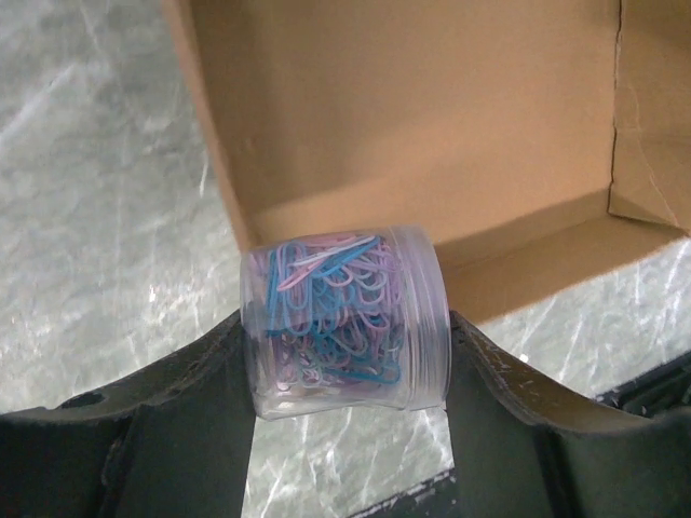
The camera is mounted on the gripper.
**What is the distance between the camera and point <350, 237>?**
~0.140m.

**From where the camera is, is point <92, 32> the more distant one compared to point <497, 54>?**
No.

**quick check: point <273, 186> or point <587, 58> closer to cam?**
Point <273, 186>.

